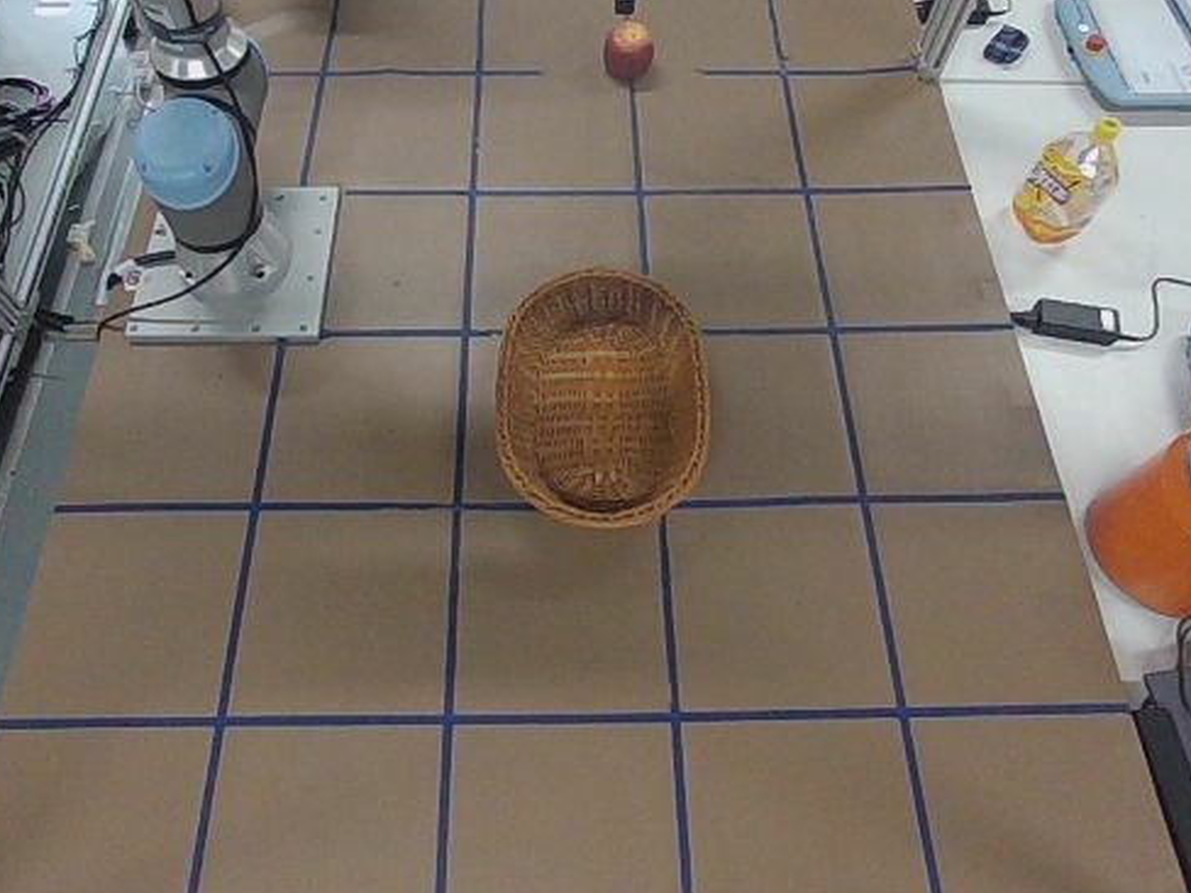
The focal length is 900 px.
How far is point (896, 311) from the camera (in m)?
1.192
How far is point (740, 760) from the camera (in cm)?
92.6
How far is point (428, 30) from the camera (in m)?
1.474
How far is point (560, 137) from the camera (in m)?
1.356
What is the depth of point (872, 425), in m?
1.113
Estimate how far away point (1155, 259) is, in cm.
132.7
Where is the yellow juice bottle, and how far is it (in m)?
(1075, 174), 1.249 m
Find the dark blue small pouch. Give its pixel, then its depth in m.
(1004, 50), 1.520 m
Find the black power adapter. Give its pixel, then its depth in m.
(1087, 323), 1.254 m
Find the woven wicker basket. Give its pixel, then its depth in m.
(604, 406), 1.106 m
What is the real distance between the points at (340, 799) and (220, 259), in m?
0.651
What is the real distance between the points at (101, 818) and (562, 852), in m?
0.463
